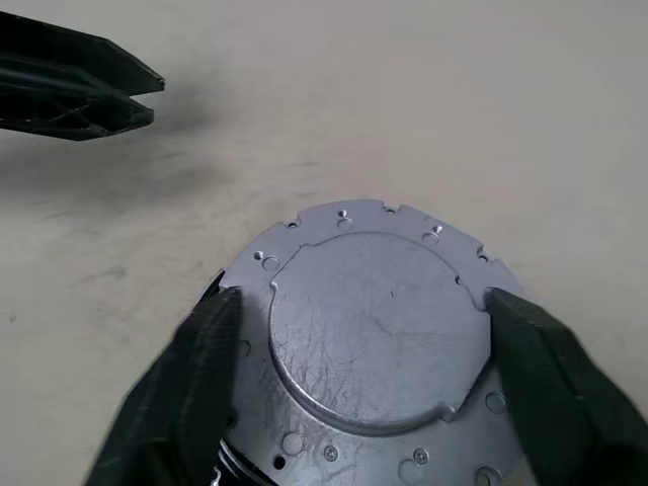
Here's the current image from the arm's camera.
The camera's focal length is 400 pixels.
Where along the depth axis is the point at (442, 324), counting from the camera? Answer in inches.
Looks like 3.8 in.
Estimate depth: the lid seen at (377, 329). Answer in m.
0.096 m.
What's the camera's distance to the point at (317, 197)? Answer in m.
0.178 m or so.
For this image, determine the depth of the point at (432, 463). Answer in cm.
I'd say 8.0 cm.
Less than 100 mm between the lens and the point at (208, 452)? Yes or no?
Yes.
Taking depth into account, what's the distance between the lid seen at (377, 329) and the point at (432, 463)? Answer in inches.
Approximately 1.2 in.
